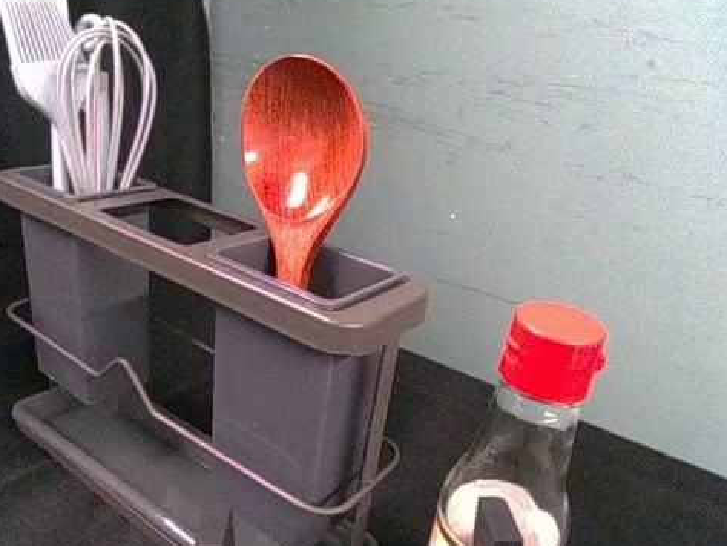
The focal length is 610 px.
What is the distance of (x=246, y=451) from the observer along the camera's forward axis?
0.251 m

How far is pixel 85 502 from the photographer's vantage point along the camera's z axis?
312mm

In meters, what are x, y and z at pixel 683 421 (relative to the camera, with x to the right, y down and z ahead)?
(0.369, 0.172, 0.722)

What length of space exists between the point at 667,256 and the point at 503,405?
1.836ft

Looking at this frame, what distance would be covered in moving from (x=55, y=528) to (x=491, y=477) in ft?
0.744

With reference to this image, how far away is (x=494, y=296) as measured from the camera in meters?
0.800

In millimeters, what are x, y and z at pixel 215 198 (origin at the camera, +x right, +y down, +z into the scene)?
(-249, -125, 1005)

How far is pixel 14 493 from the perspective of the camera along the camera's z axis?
1.017 ft

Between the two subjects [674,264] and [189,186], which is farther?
[189,186]

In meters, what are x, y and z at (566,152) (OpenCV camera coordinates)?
(0.228, -0.136, 0.708)

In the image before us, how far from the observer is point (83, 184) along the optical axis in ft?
0.977

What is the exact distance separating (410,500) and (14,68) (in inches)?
12.38

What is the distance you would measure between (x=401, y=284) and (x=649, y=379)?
600 millimetres

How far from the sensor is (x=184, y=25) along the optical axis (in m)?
0.878

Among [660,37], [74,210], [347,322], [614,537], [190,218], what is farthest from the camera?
[660,37]

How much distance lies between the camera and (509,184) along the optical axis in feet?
2.463

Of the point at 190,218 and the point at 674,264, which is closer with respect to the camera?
the point at 190,218

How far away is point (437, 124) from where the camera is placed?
30.54 inches

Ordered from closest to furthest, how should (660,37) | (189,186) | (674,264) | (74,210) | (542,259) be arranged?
(74,210)
(660,37)
(674,264)
(542,259)
(189,186)

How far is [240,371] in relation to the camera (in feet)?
0.789

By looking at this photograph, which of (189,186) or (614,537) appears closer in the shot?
(614,537)

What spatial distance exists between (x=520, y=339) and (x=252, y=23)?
81.2cm

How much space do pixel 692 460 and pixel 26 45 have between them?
0.778 meters
